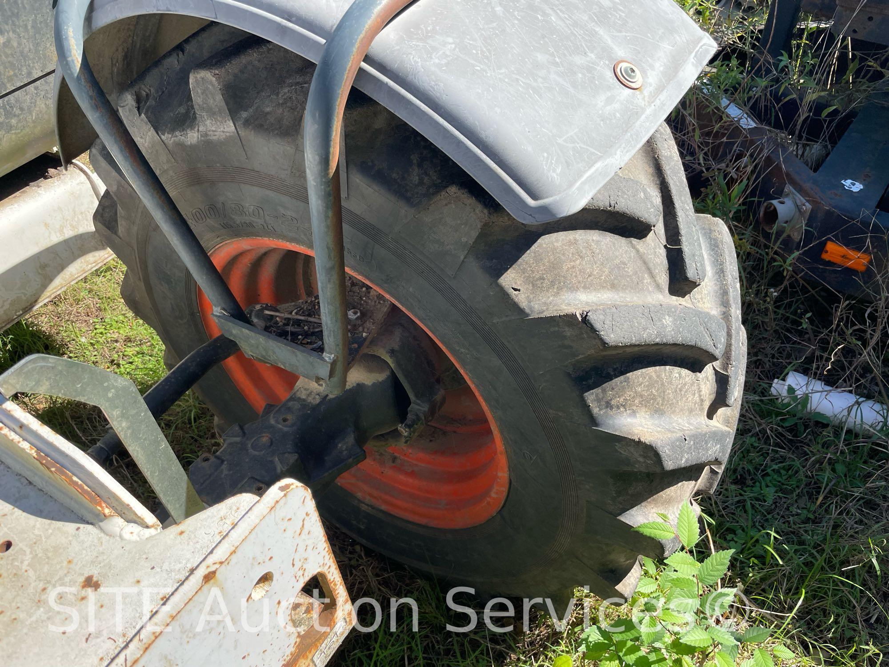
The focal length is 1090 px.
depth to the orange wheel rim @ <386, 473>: 1.88 m
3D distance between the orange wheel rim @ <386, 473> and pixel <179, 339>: 0.42 m
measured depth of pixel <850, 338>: 2.17 m
